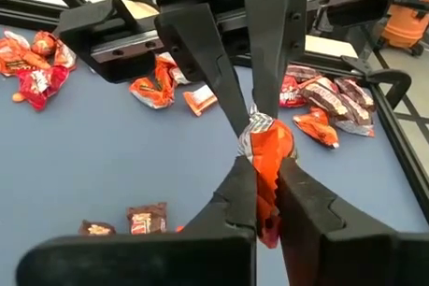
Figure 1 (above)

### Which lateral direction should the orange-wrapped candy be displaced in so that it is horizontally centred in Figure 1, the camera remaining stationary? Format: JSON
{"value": "left"}

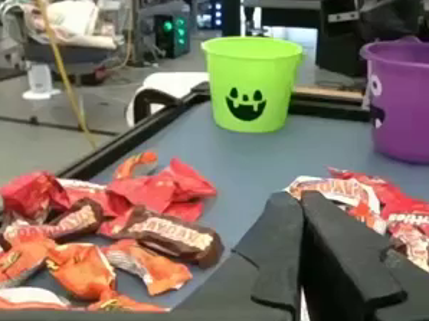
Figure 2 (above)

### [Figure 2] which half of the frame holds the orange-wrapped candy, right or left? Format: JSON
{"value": "left"}

